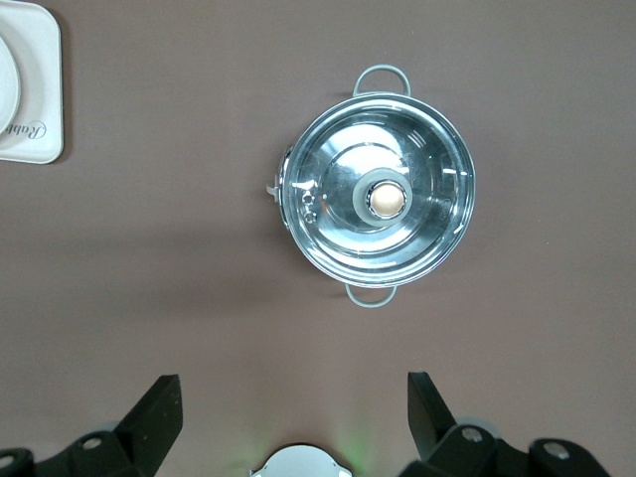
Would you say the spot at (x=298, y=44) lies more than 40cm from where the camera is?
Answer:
Yes.
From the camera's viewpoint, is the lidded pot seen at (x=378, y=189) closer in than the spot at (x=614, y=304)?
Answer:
Yes.
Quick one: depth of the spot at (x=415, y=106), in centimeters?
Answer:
47.8cm.
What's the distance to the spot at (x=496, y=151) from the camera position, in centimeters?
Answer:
59.7cm.
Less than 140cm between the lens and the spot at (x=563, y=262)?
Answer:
Yes.
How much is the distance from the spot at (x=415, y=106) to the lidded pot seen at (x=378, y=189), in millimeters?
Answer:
133mm.
